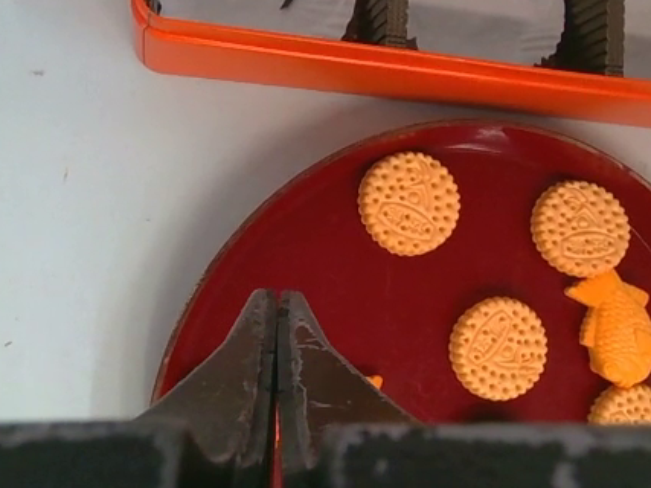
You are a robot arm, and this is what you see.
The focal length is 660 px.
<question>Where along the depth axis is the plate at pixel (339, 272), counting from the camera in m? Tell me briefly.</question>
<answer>Depth: 0.304 metres.</answer>
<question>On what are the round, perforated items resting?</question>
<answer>A round dark red plate</answer>
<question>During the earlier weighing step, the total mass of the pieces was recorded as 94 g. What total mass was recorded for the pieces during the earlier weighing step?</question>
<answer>94 g</answer>
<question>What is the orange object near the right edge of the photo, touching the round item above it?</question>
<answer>A fish-shaped piece</answer>
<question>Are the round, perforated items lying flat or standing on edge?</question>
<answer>Lying flat</answer>
